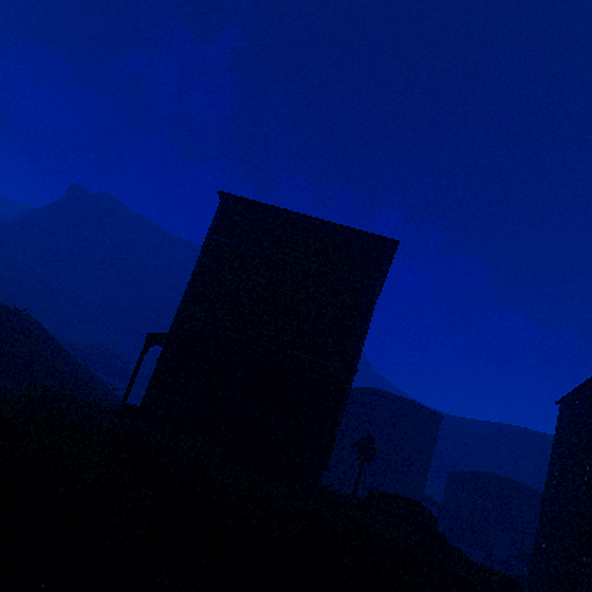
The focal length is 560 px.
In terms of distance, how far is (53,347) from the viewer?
41.2 m

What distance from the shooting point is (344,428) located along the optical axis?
50.4m

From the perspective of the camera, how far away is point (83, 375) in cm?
4180

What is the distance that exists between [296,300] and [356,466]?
2879 centimetres

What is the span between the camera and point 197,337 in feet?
78.4

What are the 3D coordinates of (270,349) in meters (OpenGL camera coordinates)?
(-1.08, -2.25, -23.64)

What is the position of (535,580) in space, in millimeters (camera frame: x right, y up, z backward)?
(12219, -14551, -28335)

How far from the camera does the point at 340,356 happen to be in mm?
23462

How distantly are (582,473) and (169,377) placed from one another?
60.8ft

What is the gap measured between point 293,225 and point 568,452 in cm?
1795

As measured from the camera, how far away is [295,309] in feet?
79.2

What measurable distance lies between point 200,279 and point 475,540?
38981mm

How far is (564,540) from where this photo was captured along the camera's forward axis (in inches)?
976

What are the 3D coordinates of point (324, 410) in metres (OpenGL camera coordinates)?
(1.17, -4.68, -22.82)

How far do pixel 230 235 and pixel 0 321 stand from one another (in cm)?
2077

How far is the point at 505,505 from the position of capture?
5014cm

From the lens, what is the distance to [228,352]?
76.4 feet
